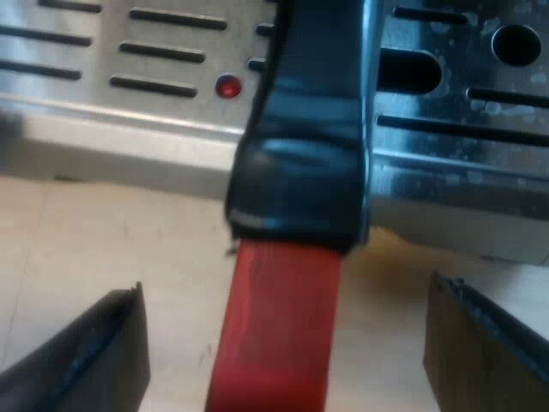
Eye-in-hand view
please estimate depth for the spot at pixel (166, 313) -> roughly 249 mm
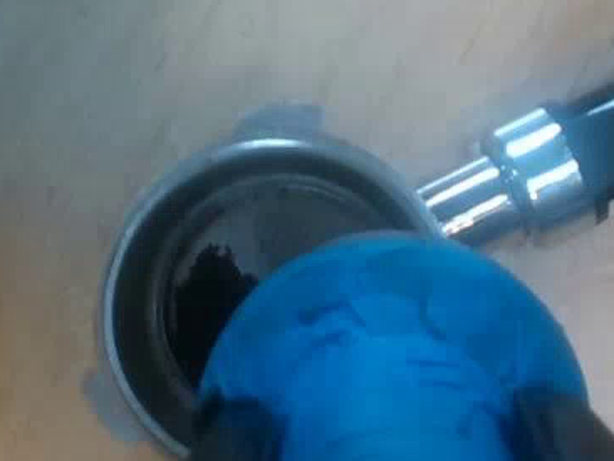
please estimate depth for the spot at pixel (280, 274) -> roughly 128 mm
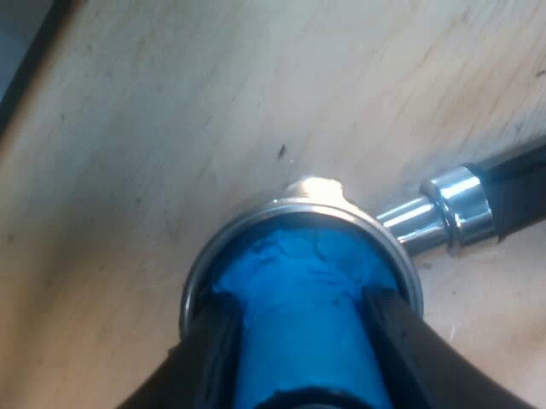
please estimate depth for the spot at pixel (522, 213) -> roughly 141 mm
